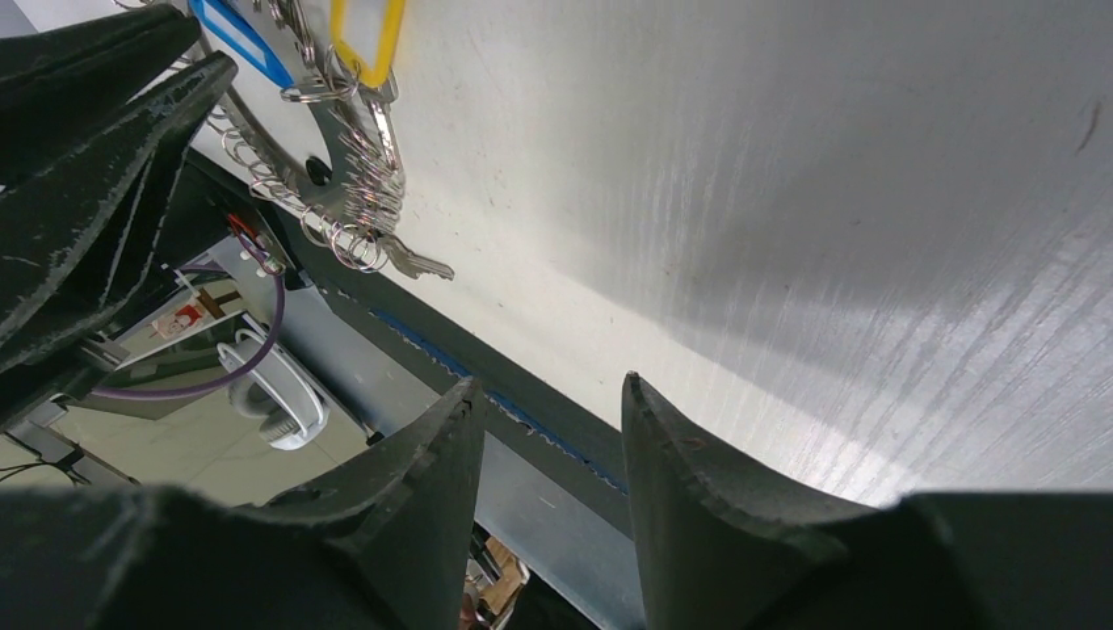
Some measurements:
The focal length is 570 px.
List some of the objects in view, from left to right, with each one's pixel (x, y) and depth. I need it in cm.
metal key ring: [324, 88]; 19.4 cm
silver key: [411, 264]; 26.0 cm

